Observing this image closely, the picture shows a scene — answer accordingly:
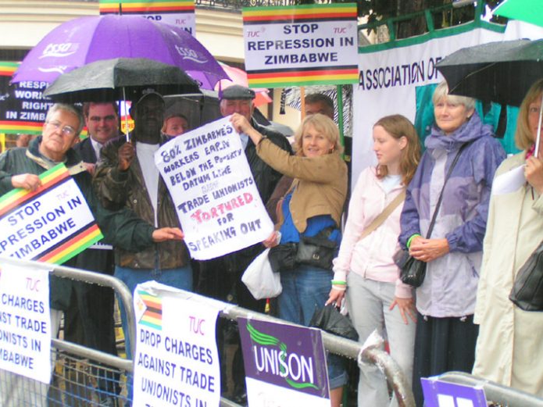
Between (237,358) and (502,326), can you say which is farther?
(237,358)

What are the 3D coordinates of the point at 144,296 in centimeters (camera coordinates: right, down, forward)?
(-55, 40, 358)

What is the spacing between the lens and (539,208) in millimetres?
3569

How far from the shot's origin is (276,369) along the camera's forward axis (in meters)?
2.88

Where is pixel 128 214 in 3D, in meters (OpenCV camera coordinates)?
(-0.92, 0.07, 5.32)

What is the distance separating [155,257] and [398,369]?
10.2ft

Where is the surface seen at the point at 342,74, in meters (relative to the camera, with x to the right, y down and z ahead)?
(0.50, -0.91, 5.82)

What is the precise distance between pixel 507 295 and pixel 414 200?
928 mm

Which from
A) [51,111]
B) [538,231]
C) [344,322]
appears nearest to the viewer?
[538,231]

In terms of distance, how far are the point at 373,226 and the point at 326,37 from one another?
1.68m

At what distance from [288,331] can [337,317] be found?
1854 millimetres

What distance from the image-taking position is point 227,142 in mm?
5277

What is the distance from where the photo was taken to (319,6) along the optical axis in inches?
230

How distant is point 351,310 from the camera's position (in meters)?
4.86

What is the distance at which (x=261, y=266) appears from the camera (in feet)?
16.9

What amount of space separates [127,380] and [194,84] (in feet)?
7.62

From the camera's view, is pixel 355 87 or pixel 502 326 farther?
pixel 355 87

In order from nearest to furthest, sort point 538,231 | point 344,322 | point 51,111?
point 538,231
point 344,322
point 51,111

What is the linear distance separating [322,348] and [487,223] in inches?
64.3

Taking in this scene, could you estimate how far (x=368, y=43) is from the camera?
7.29m

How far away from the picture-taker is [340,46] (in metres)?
5.84

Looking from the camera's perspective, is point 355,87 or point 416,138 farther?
point 355,87

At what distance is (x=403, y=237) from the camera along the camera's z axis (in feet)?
14.6
